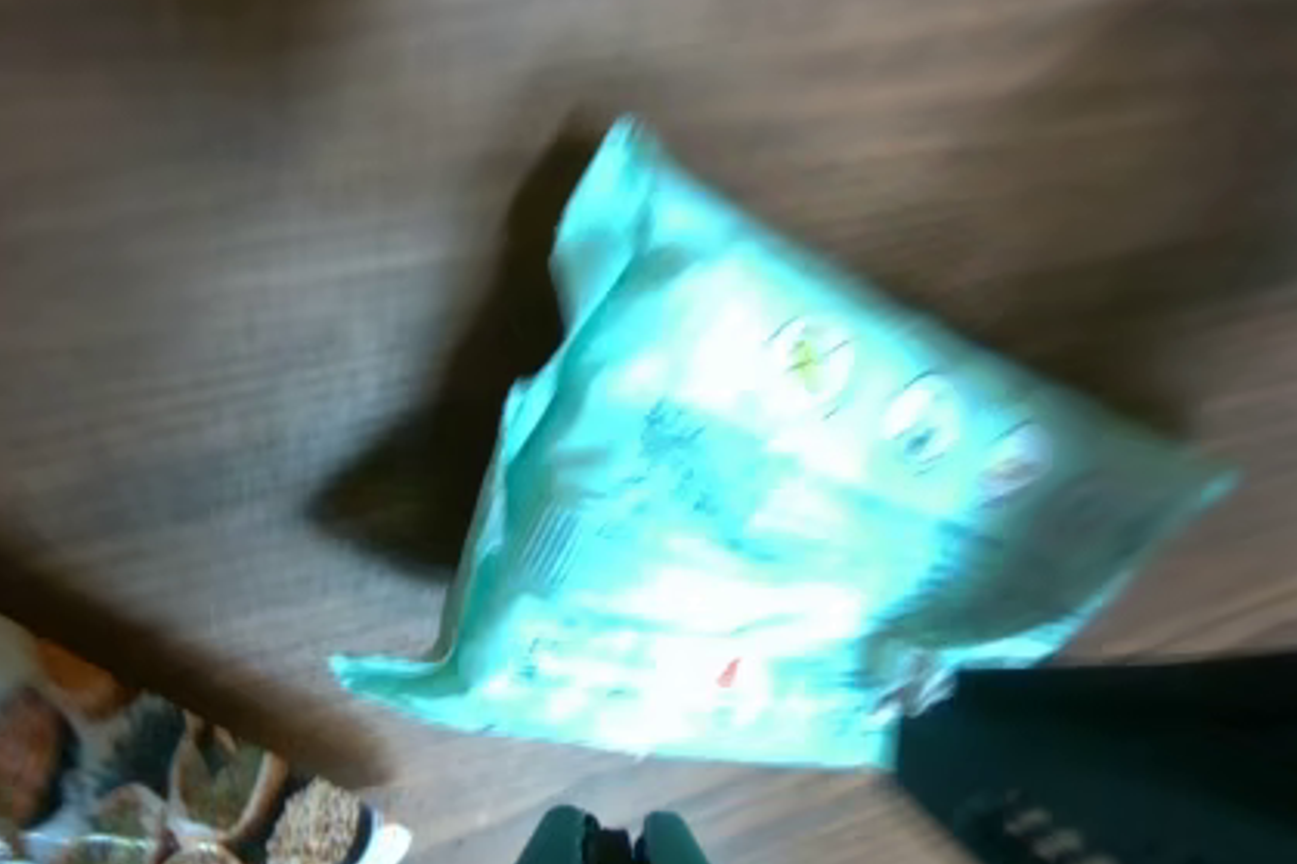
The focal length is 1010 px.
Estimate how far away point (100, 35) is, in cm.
9.7
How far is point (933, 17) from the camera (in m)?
0.117
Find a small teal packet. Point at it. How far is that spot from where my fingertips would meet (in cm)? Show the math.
Where the fingertips would meet: at (598, 860), depth ≈ 9.5 cm
Small teal packet: at (809, 515), depth ≈ 13.6 cm
Ahead = object depth − fingertip depth = 13.6 − 9.5 = 4.1 cm
Right of the fingertips ≈ 2.8 cm
Down from the fingertips ≈ -3.2 cm
Total distance = √(ahead² + right² + down²) = √(4.1² + 2.8² + (-3.2)²) = 5.9 cm
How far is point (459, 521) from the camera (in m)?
0.146
